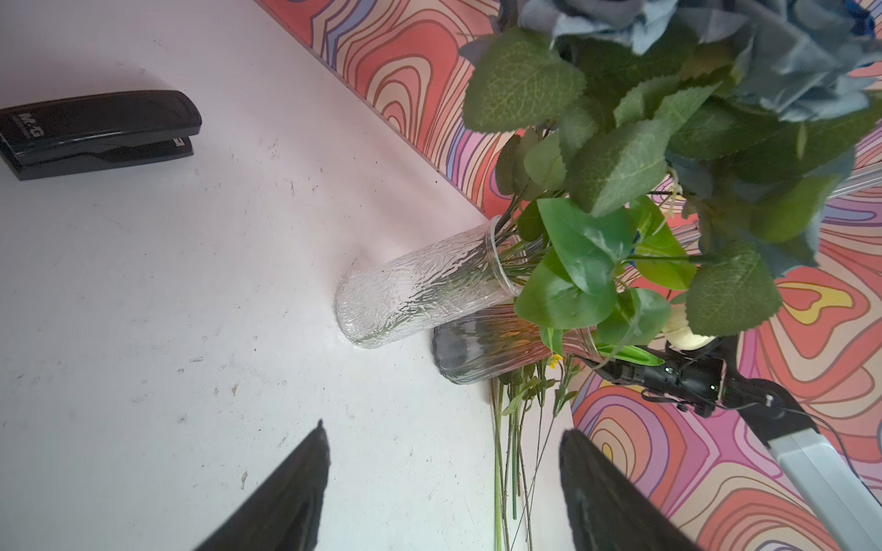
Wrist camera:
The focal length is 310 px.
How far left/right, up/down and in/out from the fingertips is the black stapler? Left by 21.3 cm, then up by 7.5 cm, then forward by 15.9 cm
